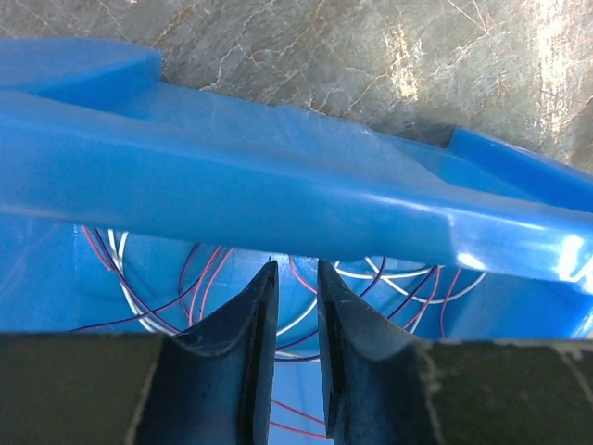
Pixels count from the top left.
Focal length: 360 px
What's the distance from my viewpoint to pixel (x=152, y=48), in inches?

roughly 5.0 in

How far off is pixel (x=285, y=36) from whoever took this picture, in inches?

roughly 5.3 in

Estimate how far pixel (x=300, y=52) lies from pixel (x=192, y=77) in the physical scene. In inches, please.

roughly 1.6 in

How far apart are pixel (x=161, y=267) and pixel (x=285, y=36) in real space, point to point, in inches?

roughly 4.4 in

Could you estimate how far pixel (x=300, y=52) is from the camera, in inches?

roughly 5.4 in

Give the depth of pixel (x=488, y=395) relative to the camera. In inches, please.

roughly 1.3 in

Given pixel (x=161, y=267) and pixel (x=480, y=287), return the one closer to the camera.

pixel (x=161, y=267)

For this image, determine the depth of pixel (x=192, y=77). In inches, please.

roughly 5.3 in

